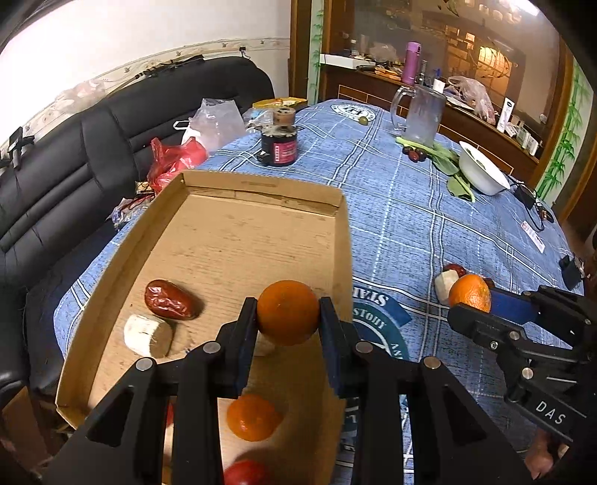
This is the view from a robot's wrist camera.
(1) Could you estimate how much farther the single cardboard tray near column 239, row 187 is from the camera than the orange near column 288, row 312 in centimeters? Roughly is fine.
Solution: Roughly 16 cm farther from the camera.
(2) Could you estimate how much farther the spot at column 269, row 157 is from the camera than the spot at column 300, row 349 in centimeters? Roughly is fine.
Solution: Roughly 17 cm farther from the camera.
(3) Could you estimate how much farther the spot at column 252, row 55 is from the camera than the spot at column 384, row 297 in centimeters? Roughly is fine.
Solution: Roughly 88 cm farther from the camera.
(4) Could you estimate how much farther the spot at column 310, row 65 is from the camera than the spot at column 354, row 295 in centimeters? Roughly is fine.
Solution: Roughly 96 cm farther from the camera.
